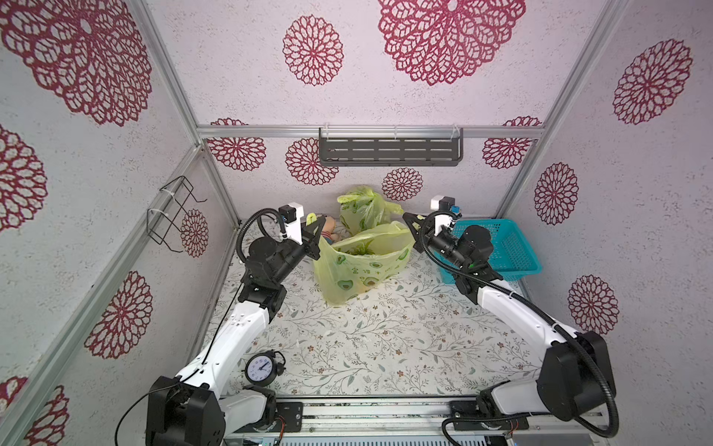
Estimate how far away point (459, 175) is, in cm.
111.5
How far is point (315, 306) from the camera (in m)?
0.978
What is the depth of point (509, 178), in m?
1.125
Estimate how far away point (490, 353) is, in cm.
87.1
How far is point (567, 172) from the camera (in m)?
0.884
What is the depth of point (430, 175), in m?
1.113
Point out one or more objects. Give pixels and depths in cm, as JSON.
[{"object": "avocado print green plastic bag", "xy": [362, 209], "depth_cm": 96.8}]
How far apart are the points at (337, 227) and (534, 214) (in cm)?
77.2
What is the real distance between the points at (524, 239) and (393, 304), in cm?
54.9
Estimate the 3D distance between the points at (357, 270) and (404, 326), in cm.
25.9
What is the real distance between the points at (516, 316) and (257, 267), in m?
0.501
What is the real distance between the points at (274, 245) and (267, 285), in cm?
10.0
